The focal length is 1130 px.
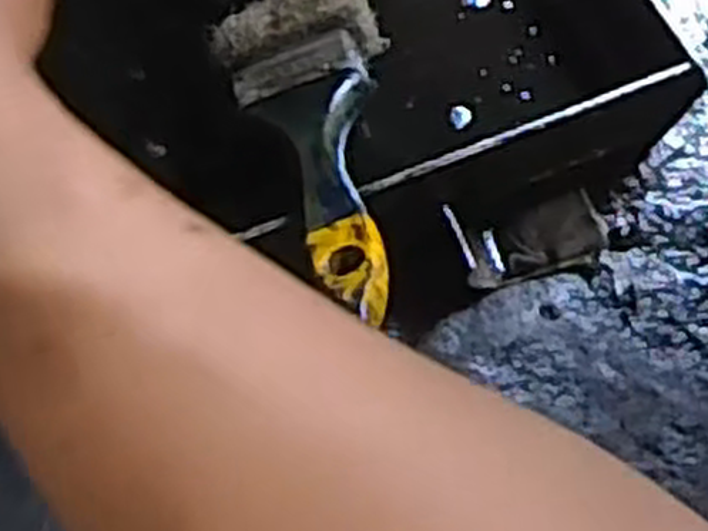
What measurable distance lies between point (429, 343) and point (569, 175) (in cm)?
8.9

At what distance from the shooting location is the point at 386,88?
447 millimetres

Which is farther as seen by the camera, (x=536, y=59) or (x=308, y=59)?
(x=536, y=59)

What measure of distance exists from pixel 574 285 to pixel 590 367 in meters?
0.03

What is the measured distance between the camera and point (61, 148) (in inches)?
8.66

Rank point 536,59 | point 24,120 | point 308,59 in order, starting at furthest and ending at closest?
point 536,59
point 308,59
point 24,120

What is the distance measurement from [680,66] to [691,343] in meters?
0.10

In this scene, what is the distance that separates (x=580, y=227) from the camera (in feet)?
1.42

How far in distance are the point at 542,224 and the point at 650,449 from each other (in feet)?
0.29

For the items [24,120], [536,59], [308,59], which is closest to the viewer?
[24,120]

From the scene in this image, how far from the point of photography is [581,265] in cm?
43.0

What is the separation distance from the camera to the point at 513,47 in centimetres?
45.4

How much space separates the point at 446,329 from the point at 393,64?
4.38 inches

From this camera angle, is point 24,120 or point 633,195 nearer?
point 24,120

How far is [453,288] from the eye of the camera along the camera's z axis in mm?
423

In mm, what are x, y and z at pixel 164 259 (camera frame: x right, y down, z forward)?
(-35, -1, 209)

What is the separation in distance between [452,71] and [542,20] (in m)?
0.04

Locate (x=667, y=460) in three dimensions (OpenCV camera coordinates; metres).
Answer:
(0.108, 0.067, 0.406)

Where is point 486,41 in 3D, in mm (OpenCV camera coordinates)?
(53, -90, 455)

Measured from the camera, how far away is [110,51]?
433 mm

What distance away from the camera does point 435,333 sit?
1.361ft

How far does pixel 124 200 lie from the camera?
216 mm

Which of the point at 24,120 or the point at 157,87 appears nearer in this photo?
the point at 24,120
